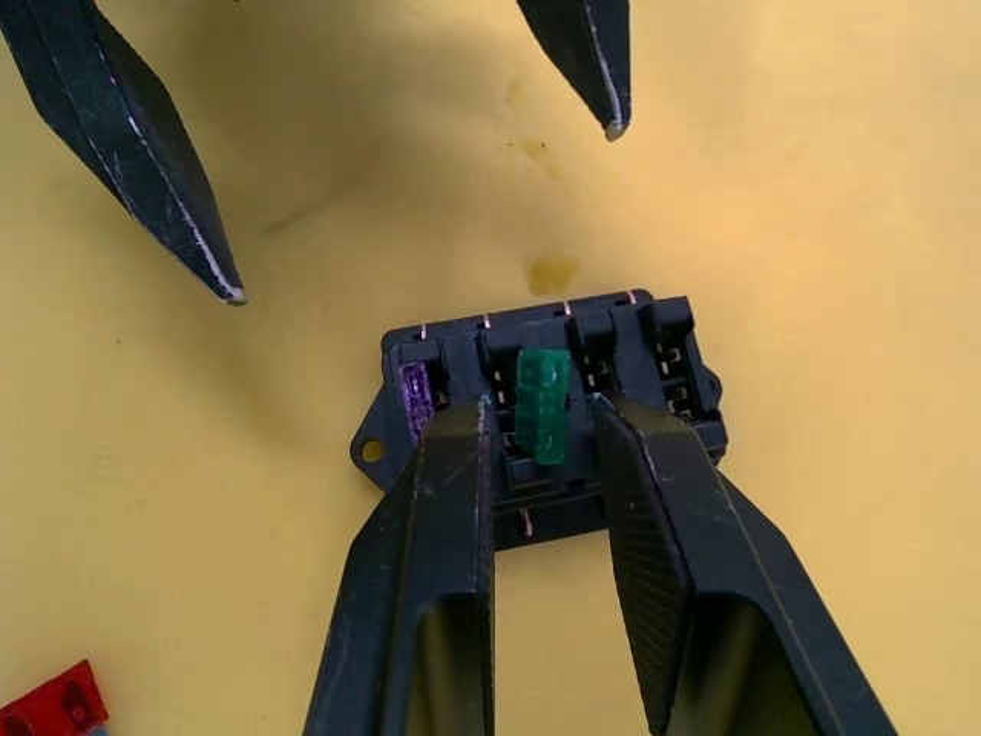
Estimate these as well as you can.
Estimate the camera's range to the tilted green fuse @ x=540, y=402. -> Its depth is about 0.109 m.
Can u tell how long the tilted green fuse @ x=540, y=402 is -> Approximately 0.021 m.
